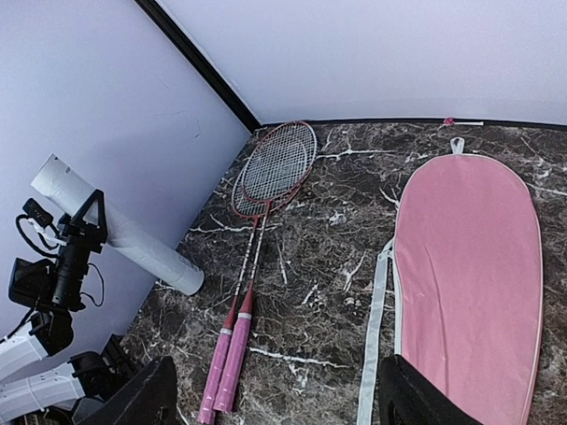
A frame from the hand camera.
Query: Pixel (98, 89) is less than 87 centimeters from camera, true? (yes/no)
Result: yes
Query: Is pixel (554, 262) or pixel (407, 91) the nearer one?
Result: pixel (554, 262)
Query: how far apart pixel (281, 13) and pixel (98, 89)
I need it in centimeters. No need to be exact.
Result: 45 centimeters
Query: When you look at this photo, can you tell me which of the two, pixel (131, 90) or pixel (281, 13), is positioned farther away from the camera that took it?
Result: pixel (131, 90)
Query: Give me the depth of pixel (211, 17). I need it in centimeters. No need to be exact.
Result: 64 centimeters
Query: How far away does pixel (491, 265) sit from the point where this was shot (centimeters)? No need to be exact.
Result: 35 centimeters
